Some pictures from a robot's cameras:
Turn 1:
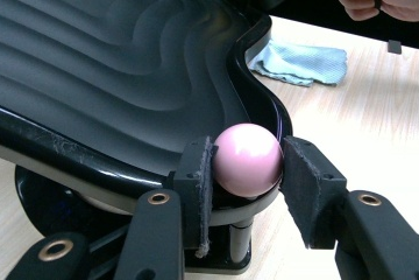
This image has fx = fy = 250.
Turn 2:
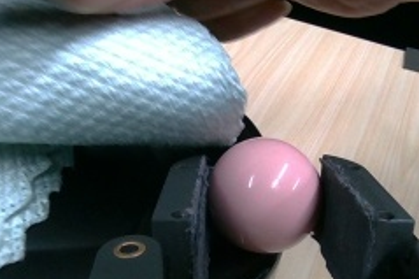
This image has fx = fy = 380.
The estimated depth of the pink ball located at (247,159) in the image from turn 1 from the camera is 9 cm.
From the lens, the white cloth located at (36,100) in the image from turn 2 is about 6 cm away.
